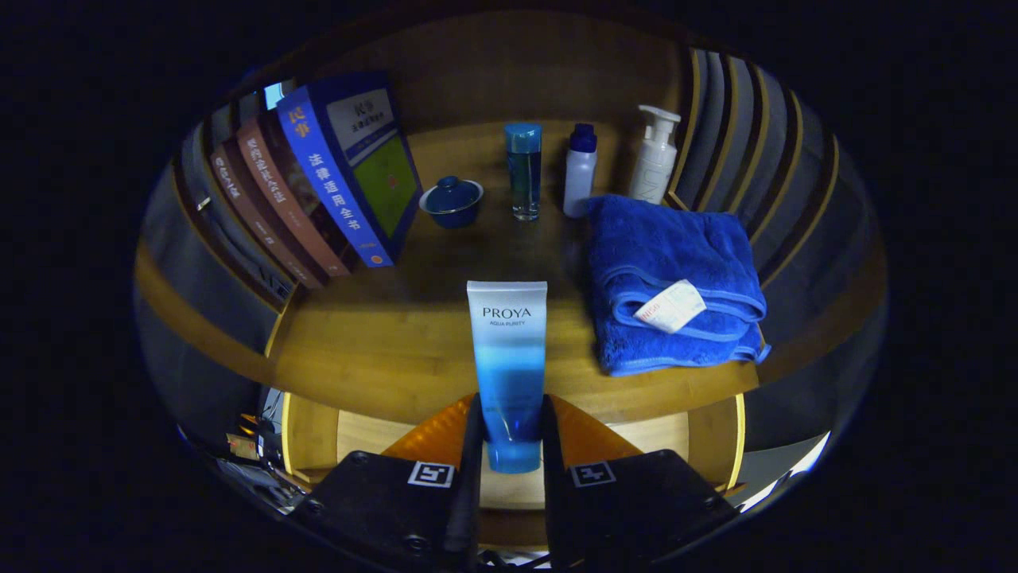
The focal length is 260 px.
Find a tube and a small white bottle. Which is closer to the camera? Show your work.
Tube: at (507, 303), depth ~ 9.6 cm
Small white bottle: at (581, 160), depth ~ 23.6 cm
Compare the depths: 9.6 < 23.6
Closer: tube
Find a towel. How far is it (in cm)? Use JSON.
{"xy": [658, 245], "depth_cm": 18.0}
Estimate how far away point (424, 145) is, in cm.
28.6
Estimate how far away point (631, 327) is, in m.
0.172
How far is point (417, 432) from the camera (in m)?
0.084
